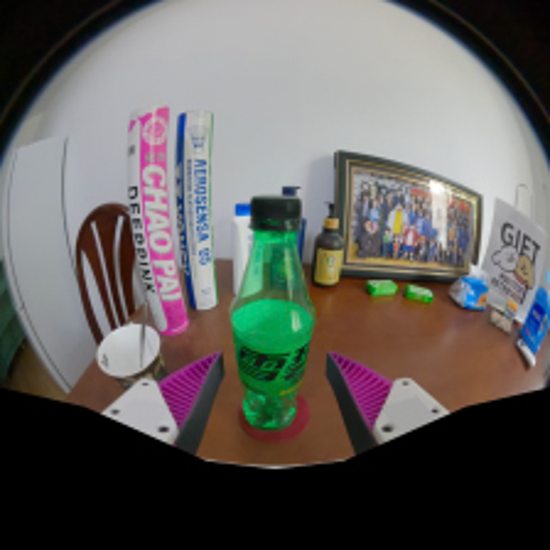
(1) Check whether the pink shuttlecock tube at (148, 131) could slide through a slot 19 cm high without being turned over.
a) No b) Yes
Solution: a) No
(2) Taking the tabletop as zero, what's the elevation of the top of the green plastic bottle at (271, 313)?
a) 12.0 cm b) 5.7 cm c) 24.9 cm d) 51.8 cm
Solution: c) 24.9 cm
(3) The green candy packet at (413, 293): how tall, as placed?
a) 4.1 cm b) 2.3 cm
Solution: b) 2.3 cm
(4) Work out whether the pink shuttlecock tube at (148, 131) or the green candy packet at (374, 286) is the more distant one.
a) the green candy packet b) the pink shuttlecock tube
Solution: a) the green candy packet
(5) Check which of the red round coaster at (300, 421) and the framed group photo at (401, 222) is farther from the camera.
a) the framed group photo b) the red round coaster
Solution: a) the framed group photo
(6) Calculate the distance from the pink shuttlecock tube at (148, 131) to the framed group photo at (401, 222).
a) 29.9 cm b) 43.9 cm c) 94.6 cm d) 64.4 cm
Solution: d) 64.4 cm
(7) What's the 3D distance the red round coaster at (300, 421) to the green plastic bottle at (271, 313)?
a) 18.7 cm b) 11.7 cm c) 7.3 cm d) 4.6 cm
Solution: a) 18.7 cm
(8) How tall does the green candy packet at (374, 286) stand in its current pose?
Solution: 2.4 cm
